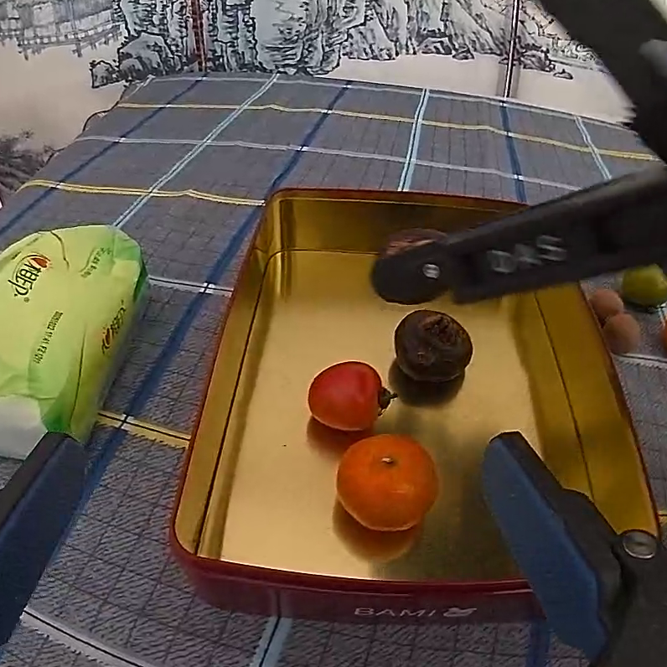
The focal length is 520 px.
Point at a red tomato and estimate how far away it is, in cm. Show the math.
Location: (350, 395)
Edge pixels: (325, 425), (370, 366)
Span in the image = sqrt((370 - 325)^2 + (425 - 366)^2) = 74 px
Real span: about 3.3 cm
Distance = focal length * real span / span in the image = 520 * 3.3 / 74 = 23.2 cm
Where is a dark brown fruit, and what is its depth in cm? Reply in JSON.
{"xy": [434, 349], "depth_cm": 24.6}
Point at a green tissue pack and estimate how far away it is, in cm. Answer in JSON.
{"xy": [28, 349], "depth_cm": 21.0}
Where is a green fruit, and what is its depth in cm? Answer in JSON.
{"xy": [648, 288], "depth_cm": 27.7}
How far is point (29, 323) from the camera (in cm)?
21.7
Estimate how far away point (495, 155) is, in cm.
47.0
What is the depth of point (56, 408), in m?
0.203
